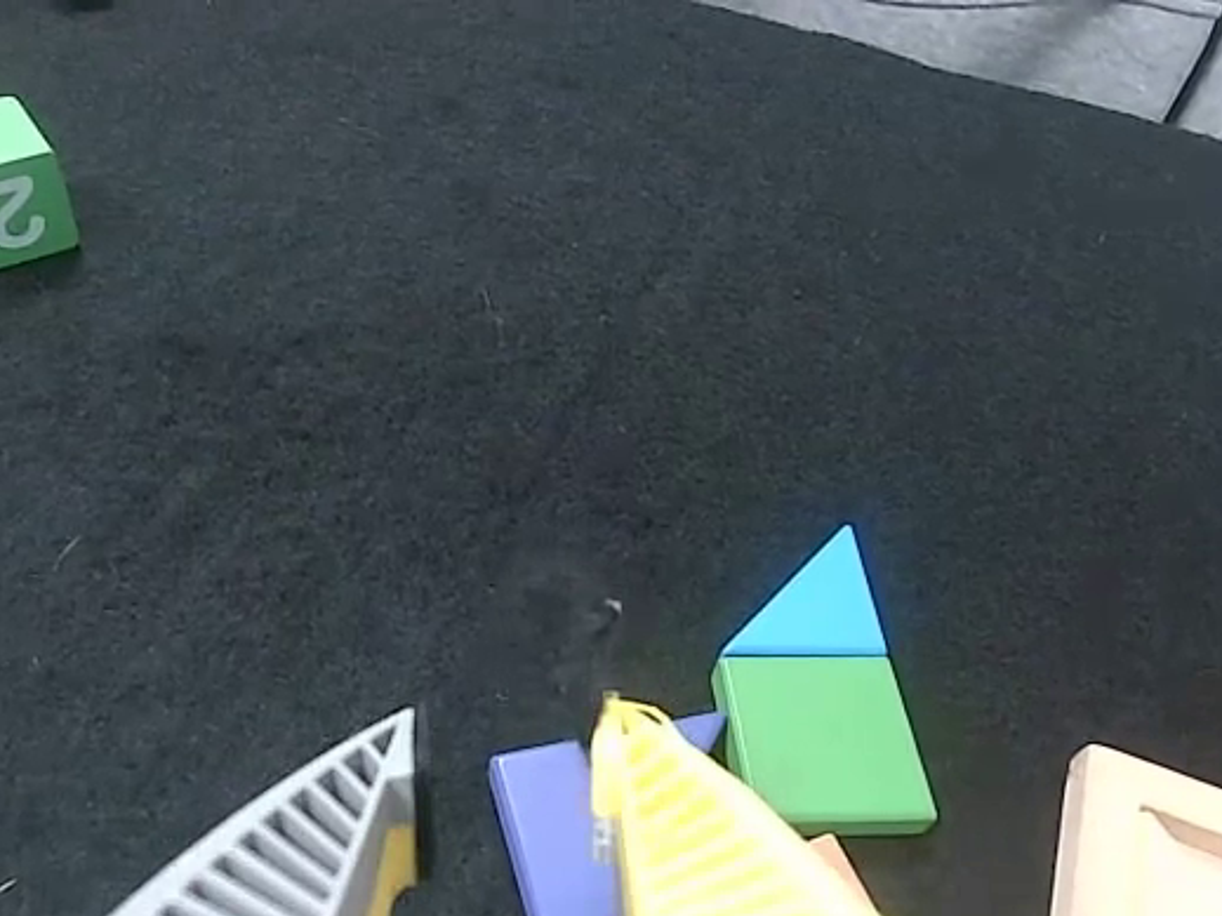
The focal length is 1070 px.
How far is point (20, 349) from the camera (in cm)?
25.5
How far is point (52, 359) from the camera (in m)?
0.254
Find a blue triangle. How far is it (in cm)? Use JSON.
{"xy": [820, 613], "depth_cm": 21.5}
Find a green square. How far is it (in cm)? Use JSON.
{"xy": [820, 728], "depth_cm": 19.9}
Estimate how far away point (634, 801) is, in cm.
11.6
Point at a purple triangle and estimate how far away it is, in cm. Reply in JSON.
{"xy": [542, 787], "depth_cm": 18.9}
